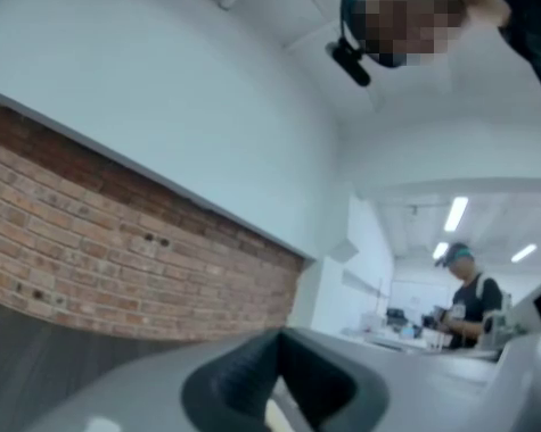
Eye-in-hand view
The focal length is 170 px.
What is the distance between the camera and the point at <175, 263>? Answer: 69 cm.
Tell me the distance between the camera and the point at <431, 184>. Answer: 106 cm.
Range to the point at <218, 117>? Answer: 77 cm.
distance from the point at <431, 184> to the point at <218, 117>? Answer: 154 cm.
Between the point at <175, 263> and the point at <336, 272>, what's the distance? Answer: 125 cm.
